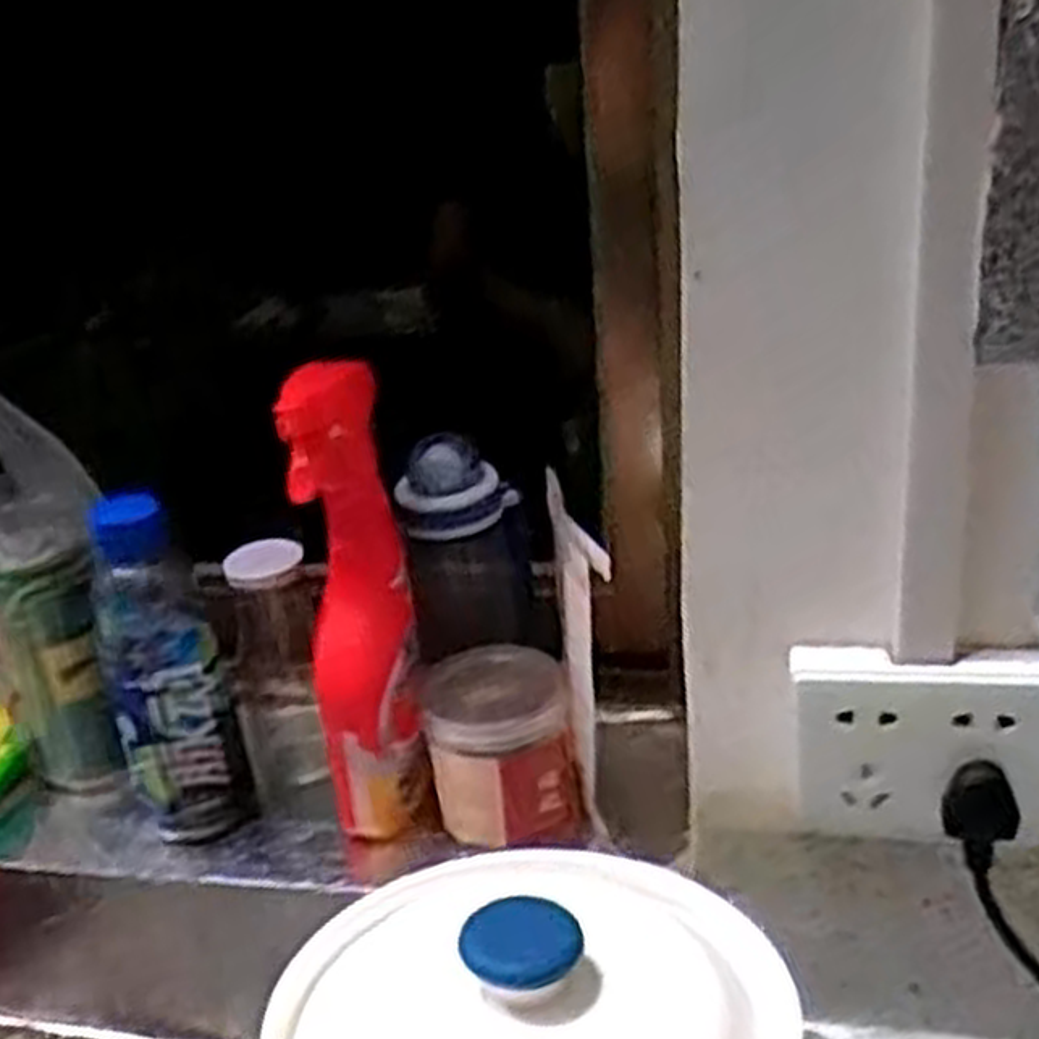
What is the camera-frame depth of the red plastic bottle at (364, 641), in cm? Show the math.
Edges: (322, 362), (392, 844)
Physical size parallel to the image plane ~ 27.6 cm
Size in the image = sqrt((392 - 322)**2 + (844 - 362)**2) = 487 px
Focal length ~ 1270 px
Distance from the camera = focal length * physical size / size in the image = 1270 * 27.6 / 487 = 72.0 cm
